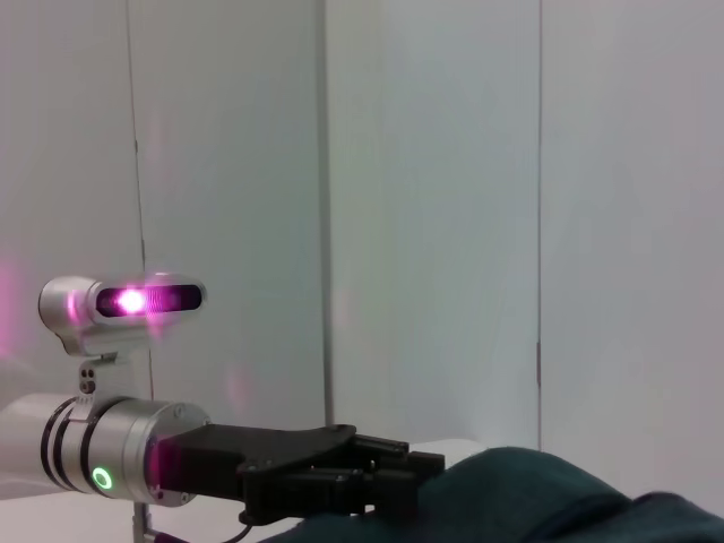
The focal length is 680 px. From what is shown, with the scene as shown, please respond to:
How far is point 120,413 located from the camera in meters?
0.391

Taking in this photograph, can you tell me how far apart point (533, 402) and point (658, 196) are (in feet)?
0.862

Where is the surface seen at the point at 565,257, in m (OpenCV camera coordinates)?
(0.181, -0.016, 0.636)

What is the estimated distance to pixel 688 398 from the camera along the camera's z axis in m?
0.517

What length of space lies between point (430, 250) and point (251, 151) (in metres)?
0.569

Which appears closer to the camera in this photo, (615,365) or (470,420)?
(615,365)

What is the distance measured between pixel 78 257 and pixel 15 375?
28.5 cm

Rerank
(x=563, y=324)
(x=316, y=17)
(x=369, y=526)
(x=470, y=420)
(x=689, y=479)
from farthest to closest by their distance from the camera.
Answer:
(x=316, y=17)
(x=470, y=420)
(x=563, y=324)
(x=689, y=479)
(x=369, y=526)

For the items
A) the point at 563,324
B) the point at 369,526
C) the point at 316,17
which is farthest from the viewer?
the point at 316,17

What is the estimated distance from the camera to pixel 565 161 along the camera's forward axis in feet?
2.049

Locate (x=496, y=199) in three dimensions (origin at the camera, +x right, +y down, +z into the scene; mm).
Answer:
(136, -81, 736)

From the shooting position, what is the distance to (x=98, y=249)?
52.04 inches

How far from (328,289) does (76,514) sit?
0.738 meters

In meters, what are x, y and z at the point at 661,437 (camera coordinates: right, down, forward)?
(0.230, 0.128, 0.545)

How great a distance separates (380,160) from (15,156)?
700mm

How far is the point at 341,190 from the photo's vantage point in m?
1.232

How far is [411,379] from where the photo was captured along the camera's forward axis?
0.983 metres

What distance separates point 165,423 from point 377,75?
2.501ft

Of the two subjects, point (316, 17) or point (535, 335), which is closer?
point (535, 335)

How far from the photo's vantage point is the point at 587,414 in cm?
62.2

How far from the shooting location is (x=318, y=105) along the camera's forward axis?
4.347 ft

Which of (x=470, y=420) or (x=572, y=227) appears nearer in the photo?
(x=572, y=227)

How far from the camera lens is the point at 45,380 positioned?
1.395 m
